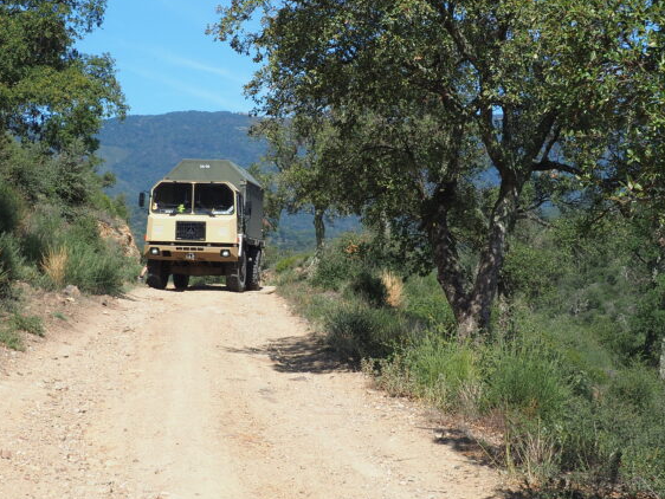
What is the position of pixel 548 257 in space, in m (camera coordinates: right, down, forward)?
(6.60, 0.19, 25.96)

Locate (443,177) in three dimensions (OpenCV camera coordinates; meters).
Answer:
(1.83, -1.21, 13.75)

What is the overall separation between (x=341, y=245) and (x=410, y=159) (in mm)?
14184

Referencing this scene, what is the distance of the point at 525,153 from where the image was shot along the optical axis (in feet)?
41.2

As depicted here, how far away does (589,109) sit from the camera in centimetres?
649

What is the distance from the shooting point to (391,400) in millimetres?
10492

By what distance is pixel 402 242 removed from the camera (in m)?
16.0

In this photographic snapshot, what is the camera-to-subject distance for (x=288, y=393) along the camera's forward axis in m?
10.8

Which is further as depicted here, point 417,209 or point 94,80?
point 94,80

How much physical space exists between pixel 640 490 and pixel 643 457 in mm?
528

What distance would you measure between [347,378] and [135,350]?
353 centimetres

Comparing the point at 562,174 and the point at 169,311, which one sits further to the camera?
the point at 169,311

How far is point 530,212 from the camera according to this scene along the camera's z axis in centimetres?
1806

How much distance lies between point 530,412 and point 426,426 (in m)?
1.12

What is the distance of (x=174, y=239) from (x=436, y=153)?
11947 mm

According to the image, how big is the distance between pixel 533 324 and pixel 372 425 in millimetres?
6275

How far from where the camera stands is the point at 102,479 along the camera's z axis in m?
6.58

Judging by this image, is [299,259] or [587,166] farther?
[299,259]

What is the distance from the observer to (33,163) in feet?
76.9

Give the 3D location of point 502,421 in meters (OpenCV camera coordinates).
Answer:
(1.79, 1.83, 9.09)

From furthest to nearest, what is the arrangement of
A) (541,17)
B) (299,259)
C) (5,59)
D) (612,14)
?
(299,259) → (5,59) → (541,17) → (612,14)

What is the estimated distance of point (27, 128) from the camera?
27.2 metres

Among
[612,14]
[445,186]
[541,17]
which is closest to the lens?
[612,14]
